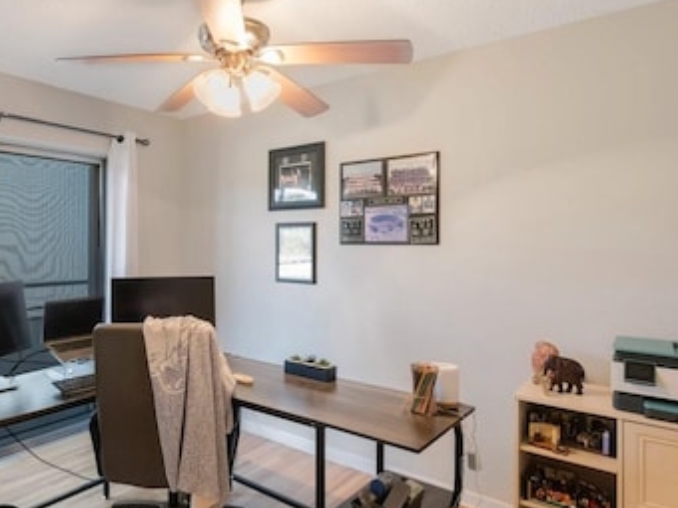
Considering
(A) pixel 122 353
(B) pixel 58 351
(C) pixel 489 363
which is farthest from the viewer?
(C) pixel 489 363

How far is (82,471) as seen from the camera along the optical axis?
2790 mm

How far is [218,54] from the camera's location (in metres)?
1.84

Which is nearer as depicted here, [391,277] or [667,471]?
[667,471]

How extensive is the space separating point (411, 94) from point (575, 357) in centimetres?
158

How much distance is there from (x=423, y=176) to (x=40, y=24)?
7.01ft

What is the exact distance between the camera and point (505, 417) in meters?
2.79

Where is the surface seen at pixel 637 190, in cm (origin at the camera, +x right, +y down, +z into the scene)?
(124, -28, 249)

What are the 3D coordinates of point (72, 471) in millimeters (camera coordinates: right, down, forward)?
(-1625, 1326, 2775)

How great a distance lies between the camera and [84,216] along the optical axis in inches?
134

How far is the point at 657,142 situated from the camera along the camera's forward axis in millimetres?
2458

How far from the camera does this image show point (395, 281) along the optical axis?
10.00ft

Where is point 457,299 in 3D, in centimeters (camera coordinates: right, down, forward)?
(59, 24, 288)

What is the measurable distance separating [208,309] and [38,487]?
140 centimetres

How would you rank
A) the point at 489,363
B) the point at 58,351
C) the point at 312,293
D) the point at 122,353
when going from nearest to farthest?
the point at 122,353, the point at 58,351, the point at 489,363, the point at 312,293

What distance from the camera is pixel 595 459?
7.32 feet

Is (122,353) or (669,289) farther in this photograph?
(669,289)

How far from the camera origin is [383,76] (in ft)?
9.97

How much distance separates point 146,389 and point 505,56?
2.36m

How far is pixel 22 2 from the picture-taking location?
1.89 meters

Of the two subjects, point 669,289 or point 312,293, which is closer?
point 669,289

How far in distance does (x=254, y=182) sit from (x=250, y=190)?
0.22ft

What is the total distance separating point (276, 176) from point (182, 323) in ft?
5.83
